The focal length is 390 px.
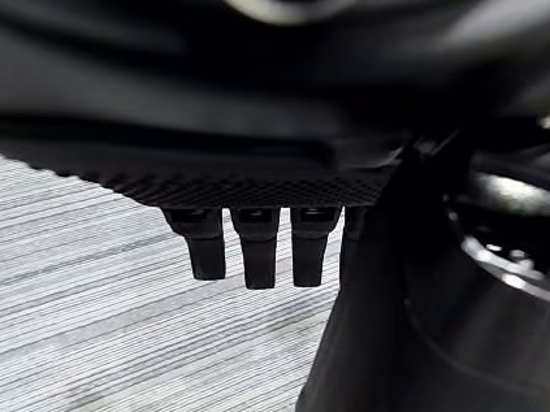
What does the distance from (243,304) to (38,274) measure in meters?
0.30

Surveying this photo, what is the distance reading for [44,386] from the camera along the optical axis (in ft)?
1.75

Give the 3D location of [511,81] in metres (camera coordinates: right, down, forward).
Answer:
(0.033, -0.017, 0.055)

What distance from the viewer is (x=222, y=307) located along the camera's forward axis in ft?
1.95

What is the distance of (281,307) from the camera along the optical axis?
607mm

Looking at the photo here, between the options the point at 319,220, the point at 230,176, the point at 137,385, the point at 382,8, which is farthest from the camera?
the point at 137,385

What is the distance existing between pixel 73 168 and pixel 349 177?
48 millimetres

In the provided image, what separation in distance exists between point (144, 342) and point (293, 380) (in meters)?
0.23

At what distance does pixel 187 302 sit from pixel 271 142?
1.855 ft

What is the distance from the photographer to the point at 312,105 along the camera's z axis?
5.7 cm

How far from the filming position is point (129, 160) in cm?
6.6

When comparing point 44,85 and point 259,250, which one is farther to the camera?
point 259,250

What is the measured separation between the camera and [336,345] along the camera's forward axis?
70mm

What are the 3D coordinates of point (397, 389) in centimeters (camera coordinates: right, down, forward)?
(1.9, 2.8, 5.7)

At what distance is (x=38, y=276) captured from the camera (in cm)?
58.7

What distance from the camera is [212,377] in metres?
0.56

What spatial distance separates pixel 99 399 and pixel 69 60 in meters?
0.60

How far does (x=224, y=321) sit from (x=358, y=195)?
54.6cm

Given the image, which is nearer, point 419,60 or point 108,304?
point 419,60

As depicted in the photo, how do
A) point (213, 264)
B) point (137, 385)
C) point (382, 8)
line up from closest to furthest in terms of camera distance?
point (382, 8) < point (213, 264) < point (137, 385)

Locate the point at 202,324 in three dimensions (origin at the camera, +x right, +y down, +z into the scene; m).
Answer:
(-0.109, 0.178, 0.582)

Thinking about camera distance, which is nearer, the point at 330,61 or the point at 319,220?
the point at 330,61

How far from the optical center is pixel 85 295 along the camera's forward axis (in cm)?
57.9
